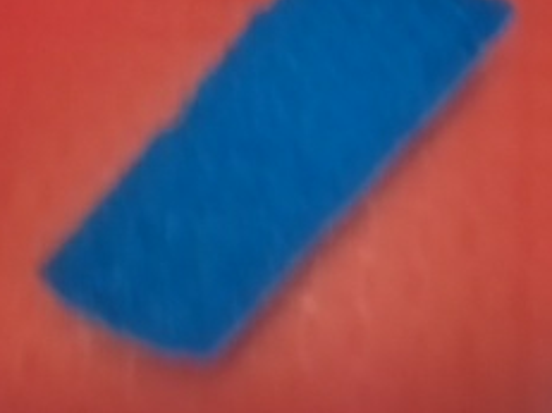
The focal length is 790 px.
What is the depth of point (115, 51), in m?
0.129
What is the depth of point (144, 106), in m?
0.127
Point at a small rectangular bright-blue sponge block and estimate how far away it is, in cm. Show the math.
Position in the image: (278, 137)
Opposite edges: (204, 80), (349, 207)
Span in pixels = sqrt((349 - 204)**2 + (207 - 80)**2) = 193 px
Actual span ~ 2.9 cm
Depth = focal length * actual span / span in pixels = 790 * 2.9 / 193 = 11.9 cm
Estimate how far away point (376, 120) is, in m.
0.118
